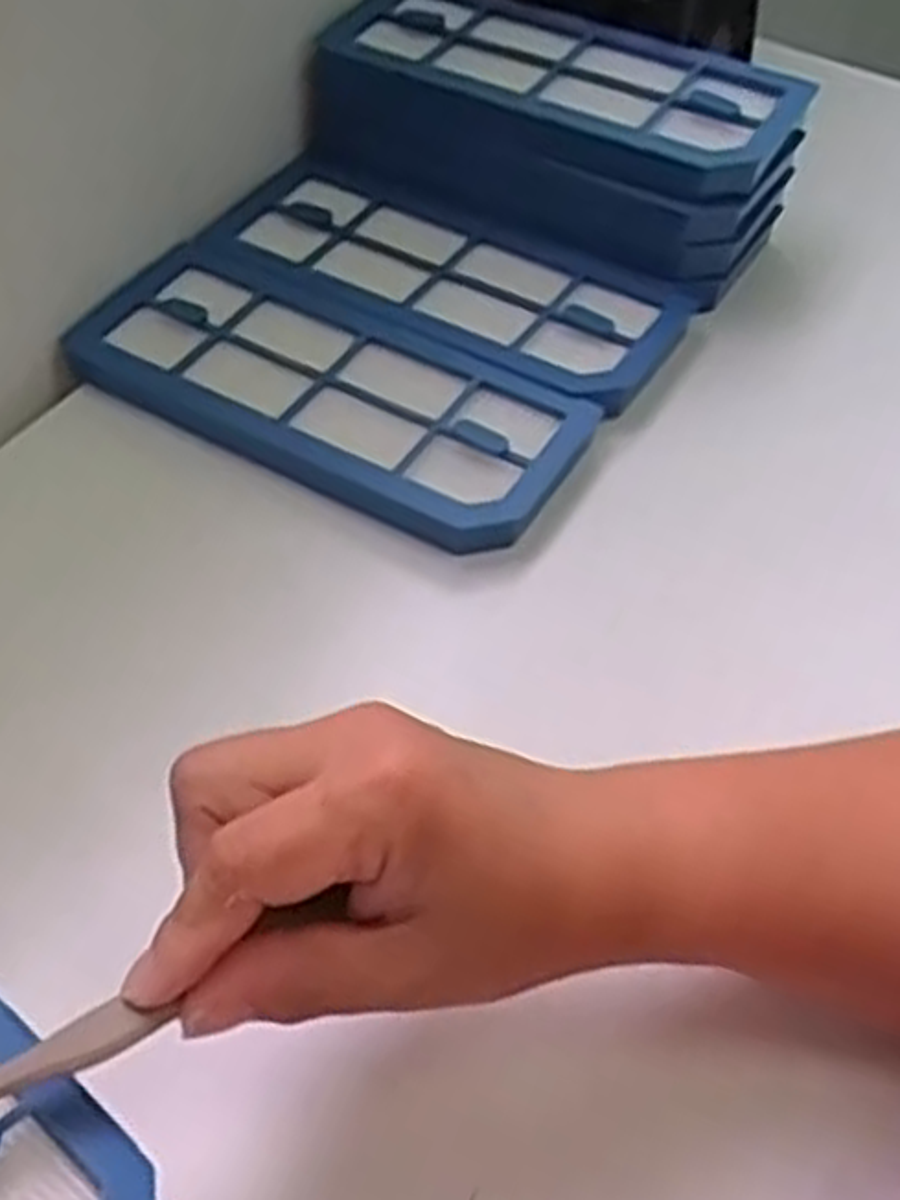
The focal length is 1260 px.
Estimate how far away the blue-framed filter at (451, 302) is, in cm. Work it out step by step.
Endpoints: (253, 189), (662, 368)
True size: about 19.9 cm
Apparent size = sqrt((662 - 253)^2 + (368 - 189)^2) = 446 px
Distance = focal length * true size / apparent size = 1260 * 19.9 / 446 = 56.2 cm
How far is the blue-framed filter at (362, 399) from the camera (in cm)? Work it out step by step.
Endpoints: (94, 307), (557, 491)
True size: about 20.3 cm
Apparent size = sqrt((557 - 94)^2 + (491 - 307)^2) = 498 px
Distance = focal length * true size / apparent size = 1260 * 20.3 / 498 = 51.4 cm
